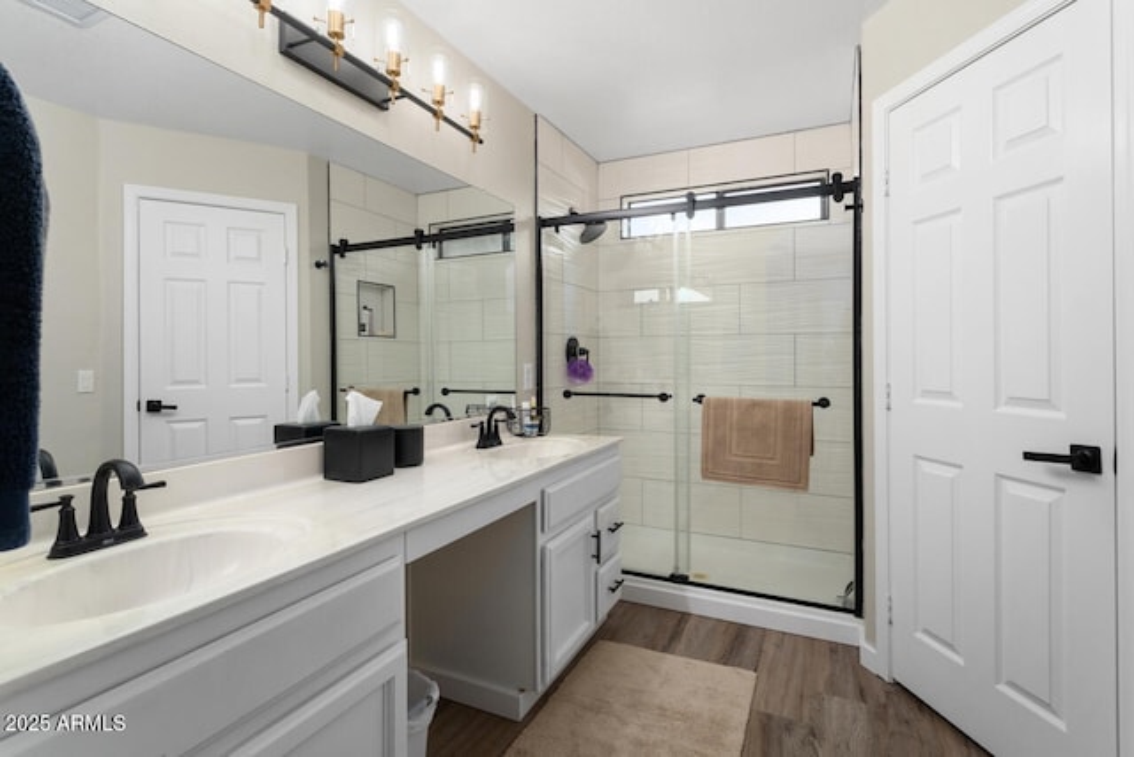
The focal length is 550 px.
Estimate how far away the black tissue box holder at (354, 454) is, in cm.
157.8
